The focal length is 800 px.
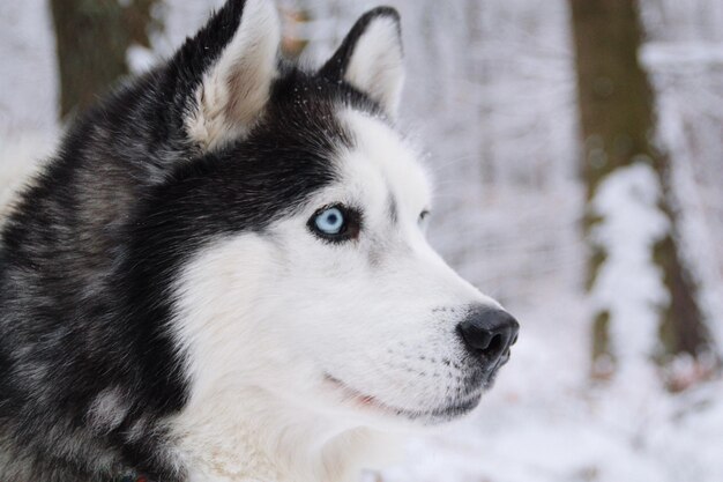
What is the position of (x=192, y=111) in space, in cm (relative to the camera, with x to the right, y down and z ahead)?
(-44, -34, 208)

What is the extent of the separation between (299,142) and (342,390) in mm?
703

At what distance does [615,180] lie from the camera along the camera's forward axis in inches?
300

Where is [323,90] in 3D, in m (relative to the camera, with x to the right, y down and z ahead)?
(-0.12, -0.47, 2.53)

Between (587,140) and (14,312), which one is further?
(587,140)

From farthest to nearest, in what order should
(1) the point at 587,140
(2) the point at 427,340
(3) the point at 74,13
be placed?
(1) the point at 587,140
(3) the point at 74,13
(2) the point at 427,340

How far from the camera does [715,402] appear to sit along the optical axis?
5.55 metres

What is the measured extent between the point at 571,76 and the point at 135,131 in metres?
9.34

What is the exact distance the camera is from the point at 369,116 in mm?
2568

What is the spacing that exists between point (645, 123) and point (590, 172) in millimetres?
682

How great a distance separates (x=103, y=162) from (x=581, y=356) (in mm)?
9799

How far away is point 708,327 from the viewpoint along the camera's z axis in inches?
291

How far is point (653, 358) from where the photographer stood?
720cm

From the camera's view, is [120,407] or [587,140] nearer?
[120,407]

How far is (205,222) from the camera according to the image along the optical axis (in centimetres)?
208

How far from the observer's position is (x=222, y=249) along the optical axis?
6.72 feet

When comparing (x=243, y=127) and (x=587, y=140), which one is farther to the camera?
(x=587, y=140)

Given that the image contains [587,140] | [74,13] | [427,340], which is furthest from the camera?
[587,140]

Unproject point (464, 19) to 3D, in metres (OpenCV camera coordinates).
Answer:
(1.89, -4.05, 14.64)

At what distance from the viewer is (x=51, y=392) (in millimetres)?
2021

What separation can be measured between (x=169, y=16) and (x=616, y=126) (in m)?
4.31

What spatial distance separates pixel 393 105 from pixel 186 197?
1.13 m

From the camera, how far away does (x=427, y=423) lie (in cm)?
209
